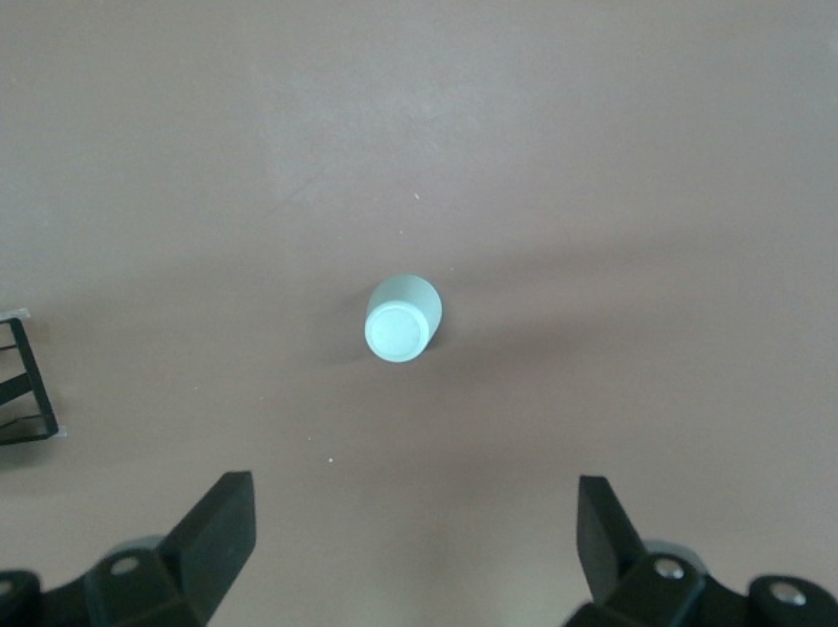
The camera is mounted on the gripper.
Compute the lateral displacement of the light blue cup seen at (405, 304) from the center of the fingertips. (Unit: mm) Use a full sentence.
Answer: The left-right offset of the light blue cup seen at (405, 304) with respect to the end effector is 32 mm left.
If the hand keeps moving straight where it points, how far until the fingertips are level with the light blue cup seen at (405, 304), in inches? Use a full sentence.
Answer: Ignoring sideways offset, the light blue cup seen at (405, 304) is ahead of the fingertips along the gripper's axis by 12.6 in.
